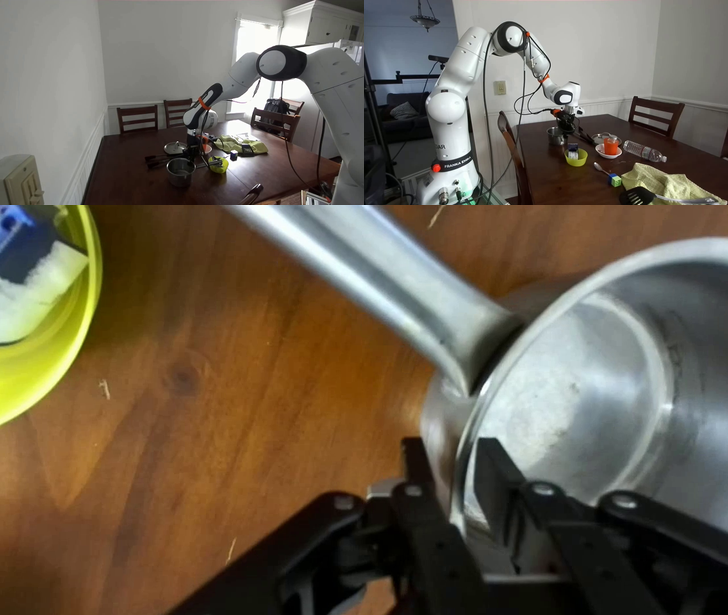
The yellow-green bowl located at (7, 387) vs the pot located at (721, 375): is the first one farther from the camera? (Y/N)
N
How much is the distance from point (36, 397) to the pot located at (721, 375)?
249mm
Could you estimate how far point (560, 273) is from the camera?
Roughly 222mm from the viewpoint.
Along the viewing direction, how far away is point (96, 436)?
It's 203mm away.
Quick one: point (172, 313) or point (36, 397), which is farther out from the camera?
point (172, 313)
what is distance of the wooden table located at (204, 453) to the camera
213mm, roughly.
